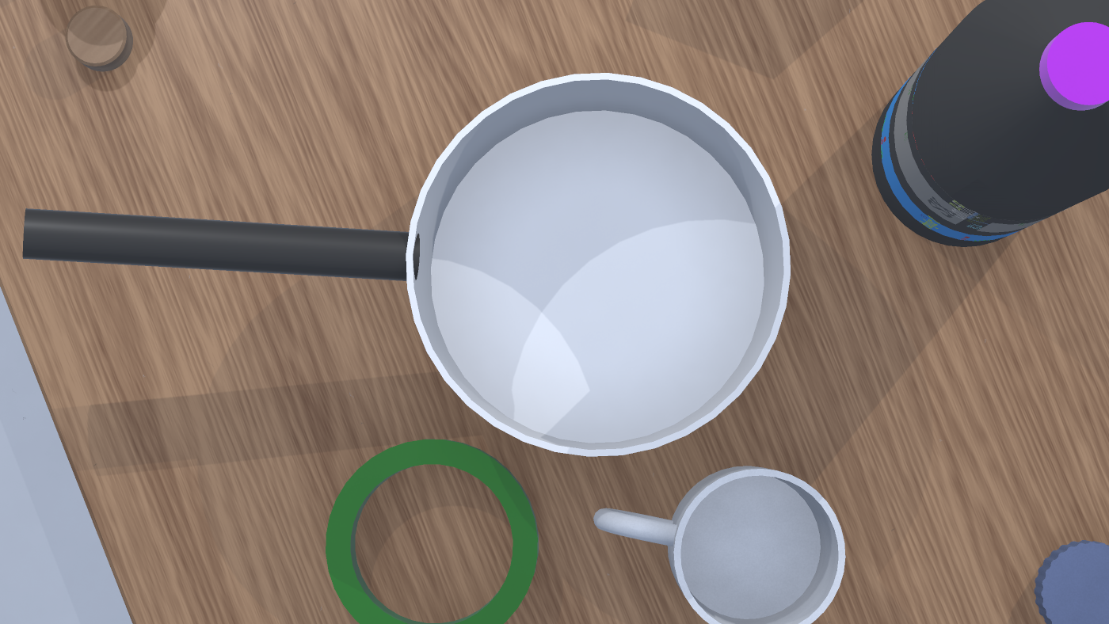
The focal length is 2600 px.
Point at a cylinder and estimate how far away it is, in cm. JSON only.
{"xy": [99, 38], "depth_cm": 123.0}
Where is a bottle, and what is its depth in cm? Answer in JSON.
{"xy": [1000, 123], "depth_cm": 98.2}
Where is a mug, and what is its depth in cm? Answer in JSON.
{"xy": [747, 546], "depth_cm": 123.2}
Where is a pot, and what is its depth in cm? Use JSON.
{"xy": [543, 261], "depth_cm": 123.9}
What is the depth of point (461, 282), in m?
1.239
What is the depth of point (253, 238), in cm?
113.8
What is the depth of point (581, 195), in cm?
124.0
